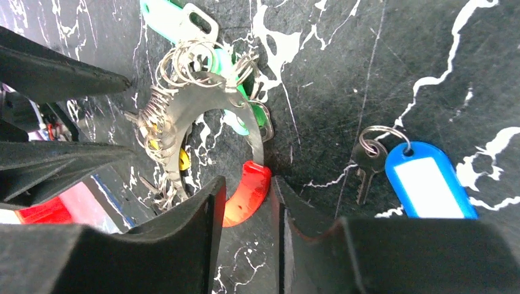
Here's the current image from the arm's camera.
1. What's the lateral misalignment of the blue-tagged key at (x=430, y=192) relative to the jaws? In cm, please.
Something like 7.1 cm right.
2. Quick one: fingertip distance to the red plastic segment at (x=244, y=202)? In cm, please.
2.2 cm.
